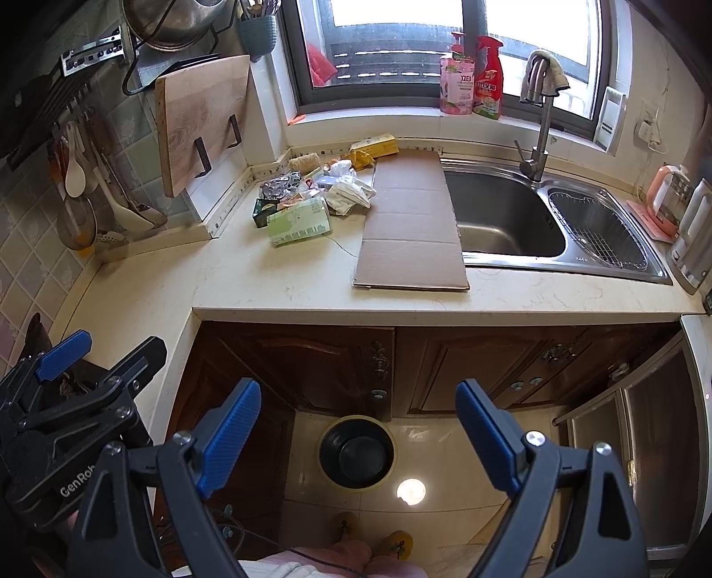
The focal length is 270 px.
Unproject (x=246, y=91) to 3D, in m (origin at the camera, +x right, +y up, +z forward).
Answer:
(-0.267, 0.517, 0.468)

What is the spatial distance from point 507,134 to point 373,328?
2.284 feet

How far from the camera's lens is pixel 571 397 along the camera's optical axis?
75.3cm

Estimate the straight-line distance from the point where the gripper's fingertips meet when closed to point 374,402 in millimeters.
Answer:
658

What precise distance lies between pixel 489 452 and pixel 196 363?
50.7 cm

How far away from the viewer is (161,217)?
47.0 centimetres

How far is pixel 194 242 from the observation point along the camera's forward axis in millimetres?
525

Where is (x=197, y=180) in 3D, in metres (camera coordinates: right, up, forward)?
(-0.336, 0.264, 0.460)

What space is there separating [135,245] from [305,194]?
480 mm

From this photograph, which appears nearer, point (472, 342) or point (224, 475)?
point (224, 475)

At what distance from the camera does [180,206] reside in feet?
1.517

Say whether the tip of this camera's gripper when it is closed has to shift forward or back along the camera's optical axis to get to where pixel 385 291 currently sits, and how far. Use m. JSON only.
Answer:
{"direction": "forward", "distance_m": 0.255}

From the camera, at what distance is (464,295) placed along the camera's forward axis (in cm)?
36.6

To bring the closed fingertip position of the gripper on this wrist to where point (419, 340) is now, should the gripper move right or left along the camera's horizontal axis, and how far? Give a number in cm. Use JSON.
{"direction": "right", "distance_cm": 10.5}

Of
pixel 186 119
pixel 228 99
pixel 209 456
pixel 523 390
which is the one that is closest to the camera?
pixel 209 456

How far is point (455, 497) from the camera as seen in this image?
764 millimetres

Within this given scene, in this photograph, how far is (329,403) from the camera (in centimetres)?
82.9

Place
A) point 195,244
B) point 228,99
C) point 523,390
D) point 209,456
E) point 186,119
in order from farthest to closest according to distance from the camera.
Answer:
point 523,390
point 195,244
point 228,99
point 186,119
point 209,456

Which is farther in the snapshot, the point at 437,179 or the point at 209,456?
the point at 437,179

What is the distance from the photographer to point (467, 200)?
68.6 cm

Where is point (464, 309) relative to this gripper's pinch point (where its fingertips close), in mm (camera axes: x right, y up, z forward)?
(146, 31, 224)

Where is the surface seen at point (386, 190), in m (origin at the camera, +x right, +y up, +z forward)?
(0.062, 0.242, 0.536)

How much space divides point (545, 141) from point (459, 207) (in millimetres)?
330

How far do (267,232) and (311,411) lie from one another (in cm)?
71.2

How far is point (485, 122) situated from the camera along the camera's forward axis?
57.9 centimetres

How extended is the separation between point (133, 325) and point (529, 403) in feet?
3.815

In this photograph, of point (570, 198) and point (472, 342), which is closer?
point (472, 342)
